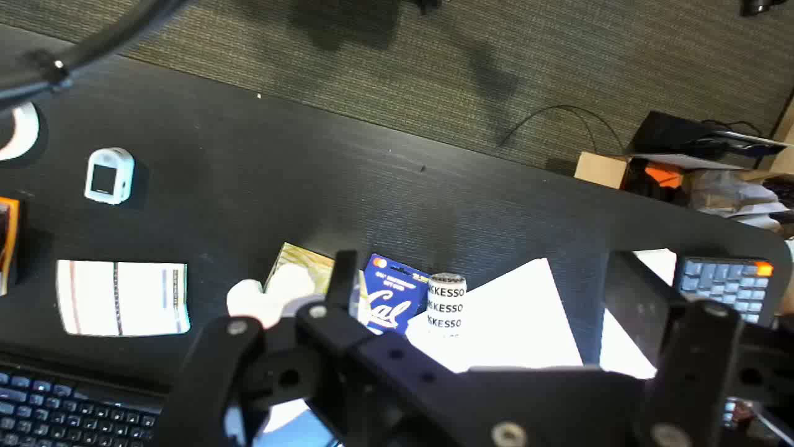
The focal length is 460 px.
> Please tell me the depth of the white gadget at x=111, y=162 as seen from the camera. Give it in mm. Reply in plain English.
It's 507 mm away.
> How long would the white gadget at x=111, y=162 be if I held it up to a ruler? Give it in mm. Reply in plain English.
I make the white gadget at x=111, y=162 about 62 mm.
